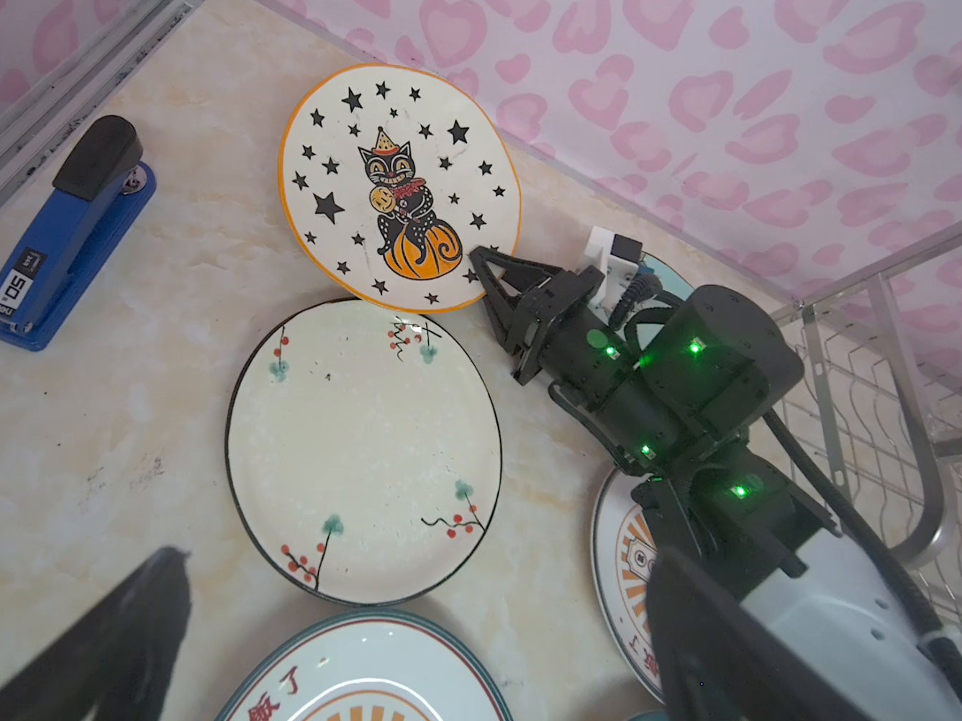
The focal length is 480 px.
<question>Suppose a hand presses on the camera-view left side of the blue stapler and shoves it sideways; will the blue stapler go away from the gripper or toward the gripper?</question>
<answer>toward the gripper</answer>
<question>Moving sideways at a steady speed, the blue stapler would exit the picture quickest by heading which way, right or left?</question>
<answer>left</answer>
